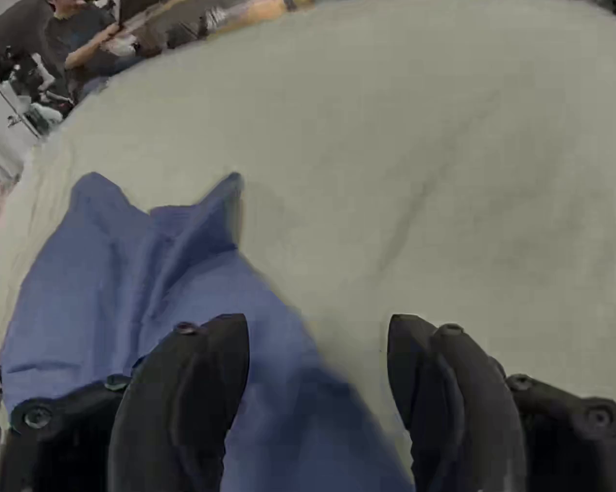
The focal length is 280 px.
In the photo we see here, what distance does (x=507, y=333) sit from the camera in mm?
123

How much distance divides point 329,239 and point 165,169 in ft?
0.779

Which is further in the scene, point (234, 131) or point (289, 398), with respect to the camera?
point (234, 131)

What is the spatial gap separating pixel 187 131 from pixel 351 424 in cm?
37.3

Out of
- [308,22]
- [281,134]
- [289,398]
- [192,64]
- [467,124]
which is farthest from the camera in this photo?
[192,64]

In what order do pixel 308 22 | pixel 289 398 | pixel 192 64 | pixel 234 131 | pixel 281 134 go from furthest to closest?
pixel 192 64
pixel 308 22
pixel 234 131
pixel 281 134
pixel 289 398

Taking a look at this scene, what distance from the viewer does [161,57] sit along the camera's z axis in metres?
0.754

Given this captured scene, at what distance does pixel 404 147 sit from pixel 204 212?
0.557ft

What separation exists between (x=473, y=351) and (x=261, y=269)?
0.147 meters

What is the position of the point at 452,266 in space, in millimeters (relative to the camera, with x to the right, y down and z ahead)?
(86, 15, 152)

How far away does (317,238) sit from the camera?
0.626 ft

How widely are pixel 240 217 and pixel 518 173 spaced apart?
0.222m

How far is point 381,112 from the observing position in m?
0.235

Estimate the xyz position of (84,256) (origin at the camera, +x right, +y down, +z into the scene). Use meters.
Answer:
(-0.257, 0.025, 0.254)

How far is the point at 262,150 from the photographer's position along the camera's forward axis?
0.259 metres

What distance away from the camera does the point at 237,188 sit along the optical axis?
0.766 feet

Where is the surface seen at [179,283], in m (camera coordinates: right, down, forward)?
(-0.098, 0.031, 0.199)

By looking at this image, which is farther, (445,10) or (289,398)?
(445,10)

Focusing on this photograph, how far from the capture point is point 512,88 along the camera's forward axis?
7.81 inches

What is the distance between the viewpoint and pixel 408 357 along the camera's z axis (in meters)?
0.085

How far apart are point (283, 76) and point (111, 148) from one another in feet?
1.160

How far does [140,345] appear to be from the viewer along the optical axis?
18.3 cm
